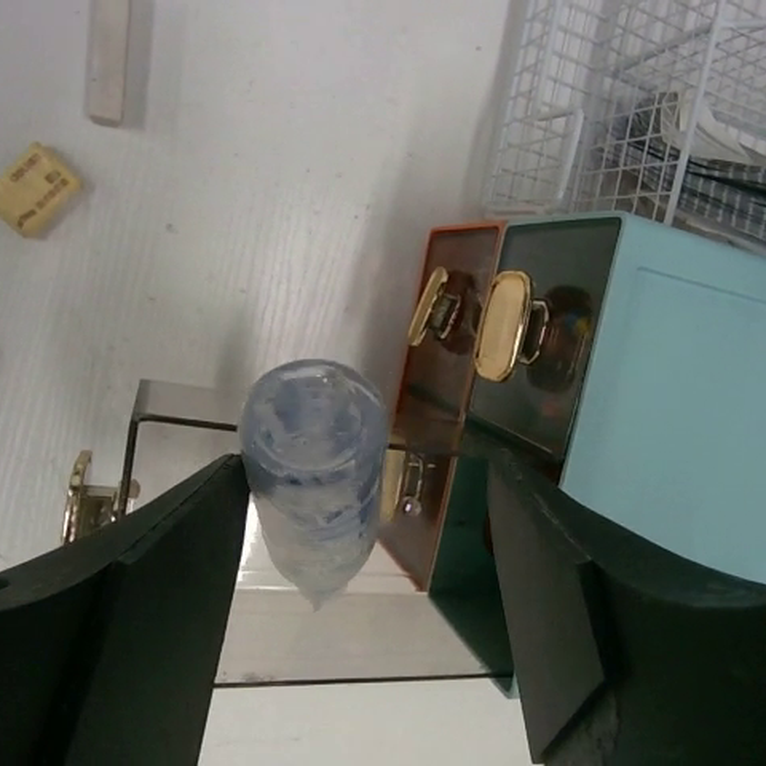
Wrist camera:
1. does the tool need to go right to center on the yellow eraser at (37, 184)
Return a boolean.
False
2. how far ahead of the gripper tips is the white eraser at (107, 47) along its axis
17.8 cm
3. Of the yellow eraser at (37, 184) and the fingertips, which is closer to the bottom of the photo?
The fingertips
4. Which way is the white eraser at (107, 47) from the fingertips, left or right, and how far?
Left 10.4 cm
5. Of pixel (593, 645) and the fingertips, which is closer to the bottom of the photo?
Pixel (593, 645)
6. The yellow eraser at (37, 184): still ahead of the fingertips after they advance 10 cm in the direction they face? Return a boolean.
True
